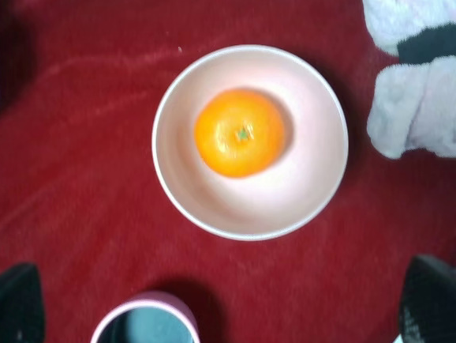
The width of the orange is 7.3 cm.
